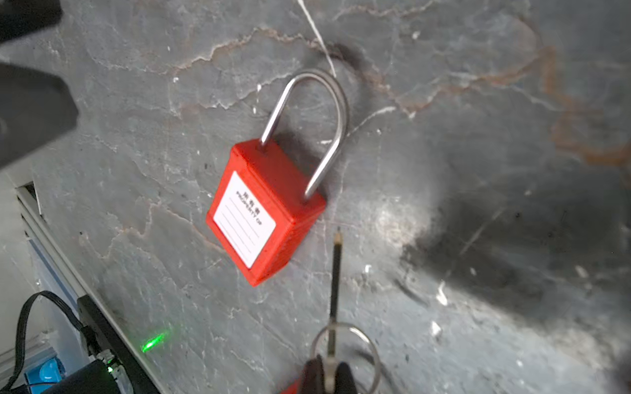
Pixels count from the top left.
Which is at less depth: the spot at pixel (426,342) or the spot at pixel (463,44)?
=> The spot at pixel (463,44)
The red plastic steel-shackled padlock at (266,209) — depth?
=> 12.9 cm
Give me the depth of the spot at pixel (93,347).
=> 37.5 cm
Give me the range from the camera to the spot at pixel (410,354).
=> 12.8 cm
Can you tell how much farther the camera is from the spot at pixel (312,182) than from the spot at pixel (546,85)?
=> 4.9 cm
Distance of the spot at pixel (576,375) from the lens?
=> 9.3 cm
